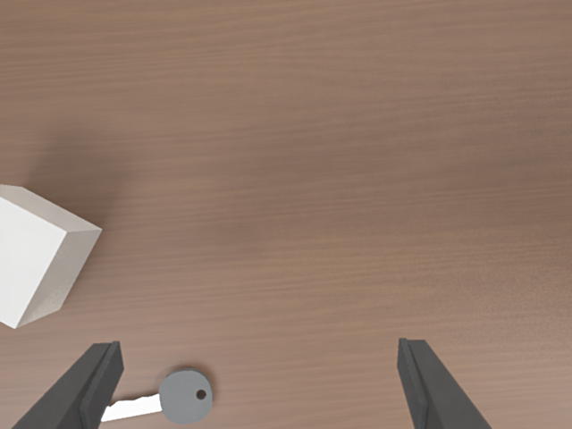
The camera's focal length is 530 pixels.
**Question:** For this image, determine the depth of point (29, 72). Report lengths in inches.
**Answer:** The distance from the camera to point (29, 72) is 8 in.

**Question:** For this image, determine the depth of the cube at (38, 255). Report lengths in inches.
**Answer:** The distance from the camera to the cube at (38, 255) is 7 in.

**Question:** For this image, determine the depth of point (130, 173). Report lengths in inches.
**Answer:** The distance from the camera to point (130, 173) is 8 in.

**Question:** For this image, determine the depth of the key at (171, 399). Report lengths in inches.
**Answer:** The distance from the camera to the key at (171, 399) is 8 in.

**Question:** For this image, determine the depth of point (519, 16). Report lengths in inches.
**Answer:** The distance from the camera to point (519, 16) is 8 in.

**Question:** For this image, determine the depth of point (380, 220). Report lengths in inches.
**Answer:** The distance from the camera to point (380, 220) is 8 in.

**Question:** For this image, determine the depth of point (367, 338). Report lengths in inches.
**Answer:** Point (367, 338) appears at a camera distance of 8 in.

